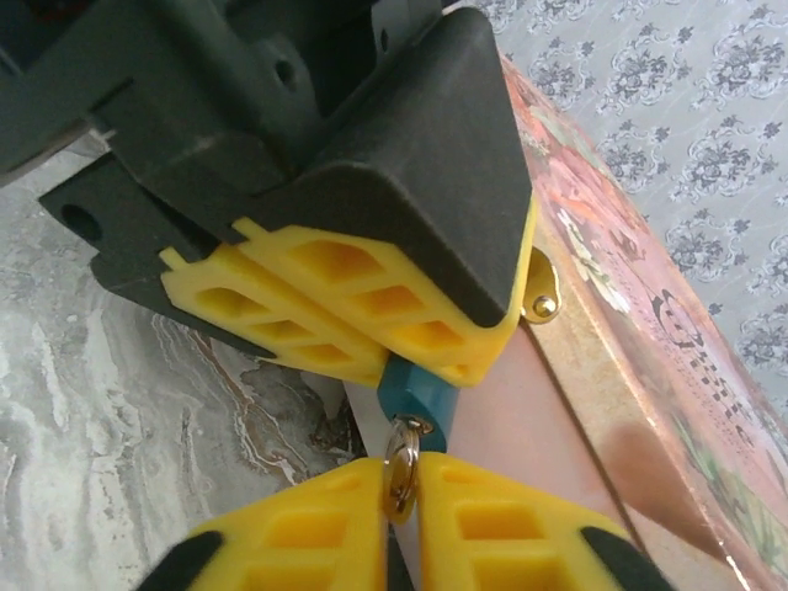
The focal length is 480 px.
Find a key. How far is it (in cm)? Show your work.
Location: (403, 445)
Edges: (390, 520), (413, 418)
Span in the image = sqrt((413 - 390)^2 + (520 - 418)^2) = 105 px
Real span ≈ 2.0 cm
Distance = focal length * real span / span in the image = 480 * 2.0 / 105 = 9.1 cm
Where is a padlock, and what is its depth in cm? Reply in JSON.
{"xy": [415, 392], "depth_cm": 9.0}
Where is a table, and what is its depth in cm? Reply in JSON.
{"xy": [112, 408], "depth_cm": 14.3}
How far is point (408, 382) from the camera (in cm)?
9.0
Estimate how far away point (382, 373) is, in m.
0.097
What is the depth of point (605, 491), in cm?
10.4
